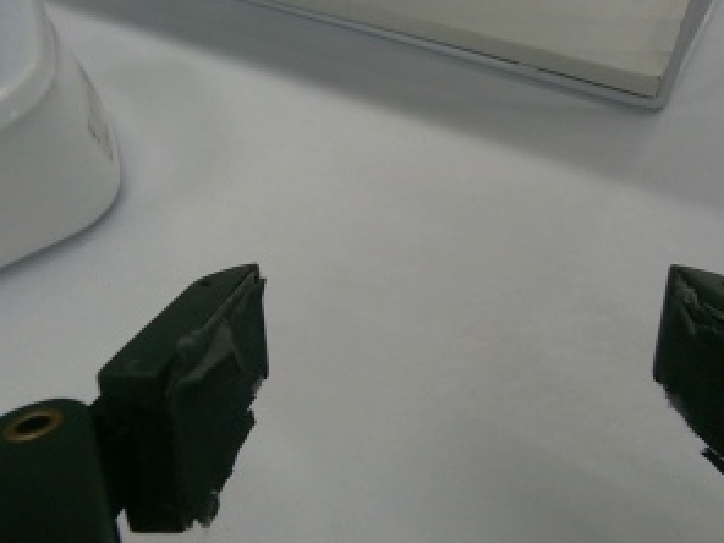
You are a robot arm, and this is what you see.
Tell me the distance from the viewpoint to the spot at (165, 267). From where the picture was taken, the spot at (165, 267) is about 20.9 centimeters away.
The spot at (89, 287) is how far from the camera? The distance from the camera to the spot at (89, 287) is 21.0 centimeters.
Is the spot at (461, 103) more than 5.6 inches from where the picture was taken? yes
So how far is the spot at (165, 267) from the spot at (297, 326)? The spot at (165, 267) and the spot at (297, 326) are 6.2 centimeters apart.
